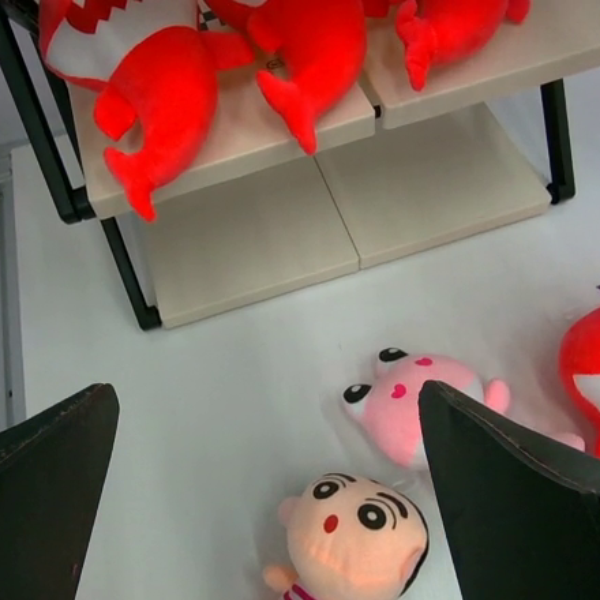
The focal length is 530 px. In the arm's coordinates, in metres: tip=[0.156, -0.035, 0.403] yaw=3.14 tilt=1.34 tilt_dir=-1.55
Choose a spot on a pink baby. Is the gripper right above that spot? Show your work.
Pink baby: at (383, 408)
Where the gripper would land: (312, 528)
Error right in the picture ~ 0.067 m
Error up in the picture ~ 0.101 m
Picture right, in the arm's axes = (cos(yaw), sin(yaw)) = (cos(3.14), sin(3.14)) = (-1.000, 0.002)
Picture up, in the arm's axes = (-sin(yaw), cos(yaw)) = (-0.002, -1.000)
Move = error right * picture right + error up * picture up = 0.067 * (-1.000, 0.002) + 0.101 * (-0.002, -1.000) = (-0.067, -0.101) m
New position = tip + move = (0.156, -0.035) + (-0.067, -0.101) = (0.089, -0.136) m
Distance to move = sqrt((-0.067)**2 + (-0.101)**2) = 0.121 m
Lined up (within 0.02 m)? 0.121 >= 0.02, so no
